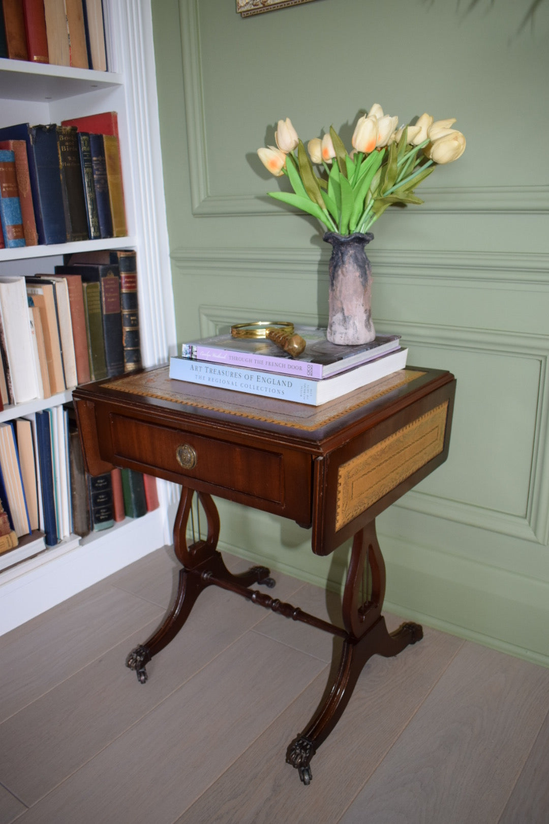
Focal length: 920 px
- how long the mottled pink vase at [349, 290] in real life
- 0.16 metres
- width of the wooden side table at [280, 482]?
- 0.58 metres
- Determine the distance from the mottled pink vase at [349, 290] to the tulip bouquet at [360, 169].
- 0.18 metres
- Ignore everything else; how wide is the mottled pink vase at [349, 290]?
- 0.06 metres
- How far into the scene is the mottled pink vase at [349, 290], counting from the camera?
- 1.38 metres
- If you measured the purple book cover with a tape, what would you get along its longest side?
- 0.31 metres
